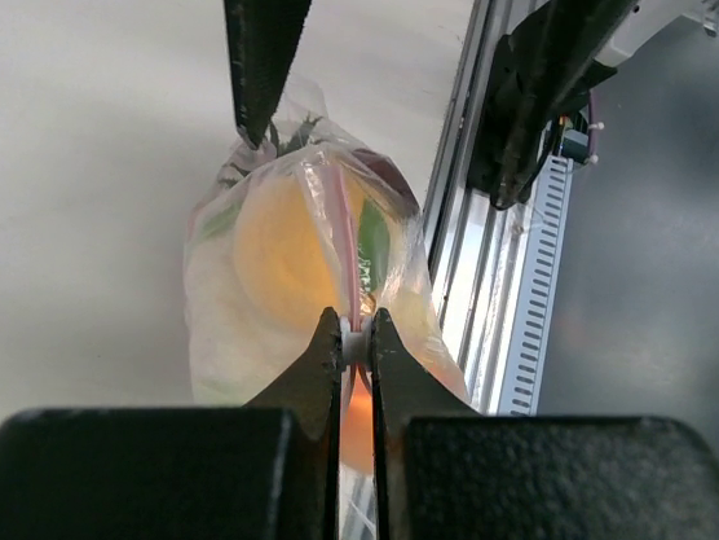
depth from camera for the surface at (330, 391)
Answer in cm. 8.8 centimeters
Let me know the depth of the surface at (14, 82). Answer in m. 0.461 meters
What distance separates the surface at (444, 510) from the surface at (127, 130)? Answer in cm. 51.5 centimeters
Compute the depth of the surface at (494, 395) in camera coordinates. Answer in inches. 19.0 inches
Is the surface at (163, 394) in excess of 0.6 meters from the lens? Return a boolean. False
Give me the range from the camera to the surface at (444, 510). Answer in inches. 1.2 inches
